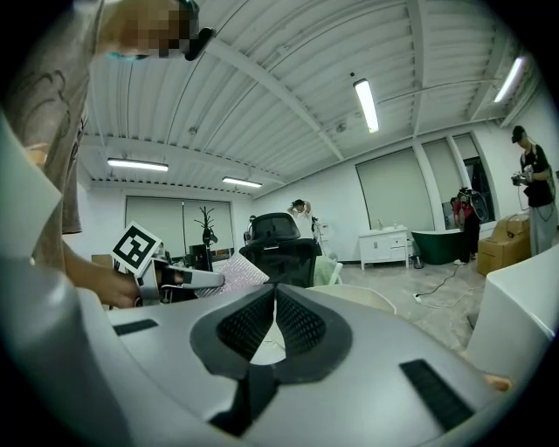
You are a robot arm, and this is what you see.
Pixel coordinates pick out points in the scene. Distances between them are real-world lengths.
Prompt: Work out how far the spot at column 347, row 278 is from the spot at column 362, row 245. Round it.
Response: About 76 cm

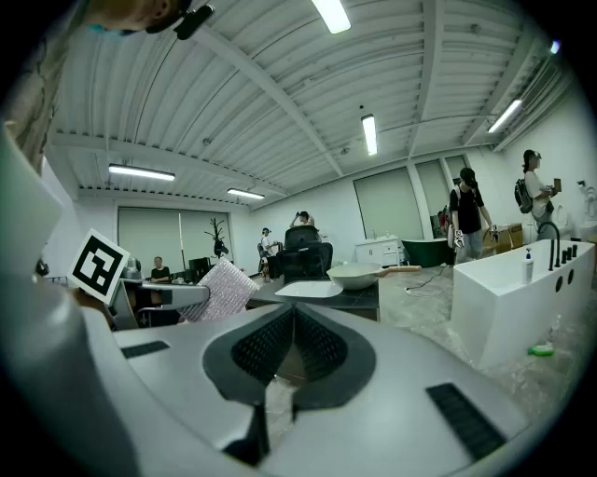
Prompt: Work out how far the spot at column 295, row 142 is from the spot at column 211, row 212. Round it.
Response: About 367 cm

